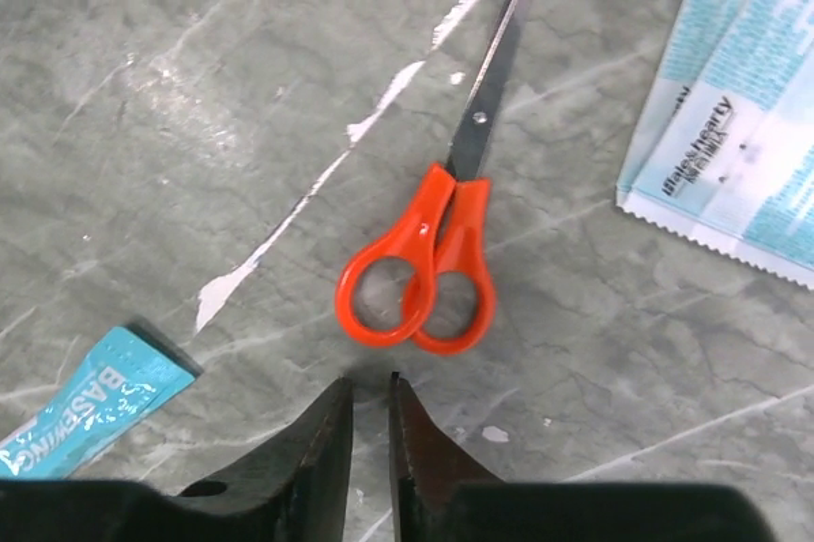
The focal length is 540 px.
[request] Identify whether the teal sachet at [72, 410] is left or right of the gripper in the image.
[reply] Left.
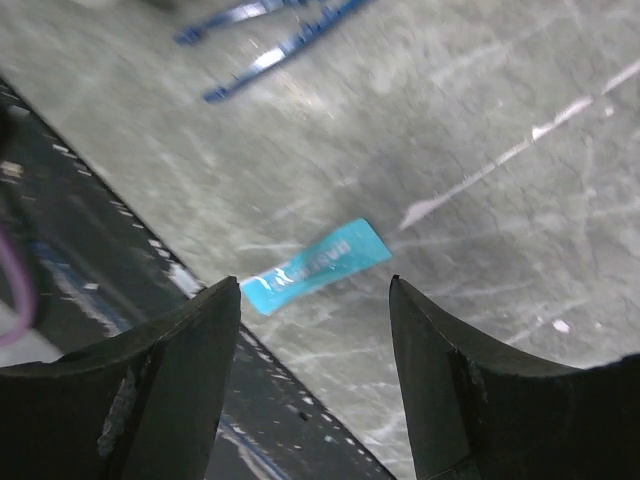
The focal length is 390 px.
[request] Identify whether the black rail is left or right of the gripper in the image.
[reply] Left.
